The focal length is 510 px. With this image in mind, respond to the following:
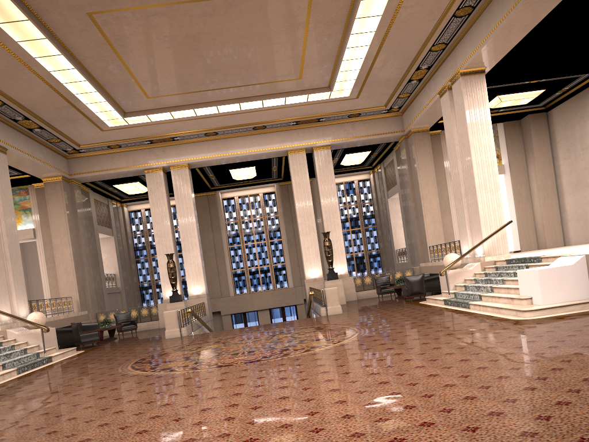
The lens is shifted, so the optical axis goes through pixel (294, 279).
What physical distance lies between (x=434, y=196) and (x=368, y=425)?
670 inches

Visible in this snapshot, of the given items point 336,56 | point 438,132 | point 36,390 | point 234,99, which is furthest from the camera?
point 438,132

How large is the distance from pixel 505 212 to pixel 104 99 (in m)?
15.9

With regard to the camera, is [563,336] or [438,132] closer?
[563,336]

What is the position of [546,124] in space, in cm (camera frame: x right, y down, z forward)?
(1000, -616, 2014)

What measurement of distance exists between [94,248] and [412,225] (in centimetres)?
1361

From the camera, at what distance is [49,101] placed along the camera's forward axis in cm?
1469

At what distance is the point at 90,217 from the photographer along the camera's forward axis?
22.0m

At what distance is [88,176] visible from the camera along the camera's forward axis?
20056mm

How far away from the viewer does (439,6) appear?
40.3ft

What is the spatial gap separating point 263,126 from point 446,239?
28.4 feet

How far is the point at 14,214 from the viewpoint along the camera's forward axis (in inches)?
605

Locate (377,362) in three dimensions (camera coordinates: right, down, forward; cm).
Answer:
(113, 114, 695)

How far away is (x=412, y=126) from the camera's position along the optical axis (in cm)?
1940

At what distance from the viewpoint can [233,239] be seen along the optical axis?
27703 mm

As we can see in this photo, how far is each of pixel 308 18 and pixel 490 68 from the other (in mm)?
5611

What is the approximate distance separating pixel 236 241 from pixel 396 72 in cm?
1391

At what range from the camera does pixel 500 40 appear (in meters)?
12.5

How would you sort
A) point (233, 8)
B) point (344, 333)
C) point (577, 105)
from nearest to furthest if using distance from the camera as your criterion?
point (344, 333)
point (233, 8)
point (577, 105)

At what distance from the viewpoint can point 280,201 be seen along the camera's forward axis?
2722cm

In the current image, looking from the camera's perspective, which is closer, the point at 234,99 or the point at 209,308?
the point at 234,99

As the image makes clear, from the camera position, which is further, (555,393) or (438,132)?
(438,132)

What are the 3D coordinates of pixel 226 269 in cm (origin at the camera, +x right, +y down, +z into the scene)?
(-362, -51, 2711)
